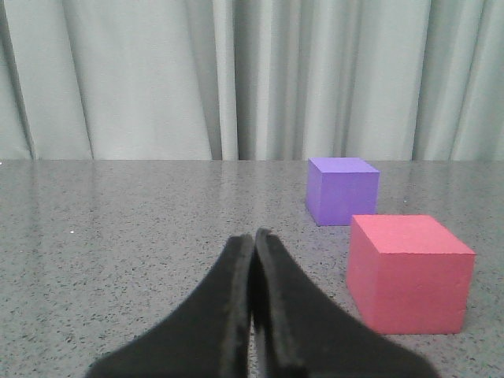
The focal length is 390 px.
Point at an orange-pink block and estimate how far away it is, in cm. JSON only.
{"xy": [410, 269], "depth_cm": 23.9}
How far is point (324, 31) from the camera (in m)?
0.613
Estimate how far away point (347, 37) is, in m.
0.643
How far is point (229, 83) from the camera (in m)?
0.629
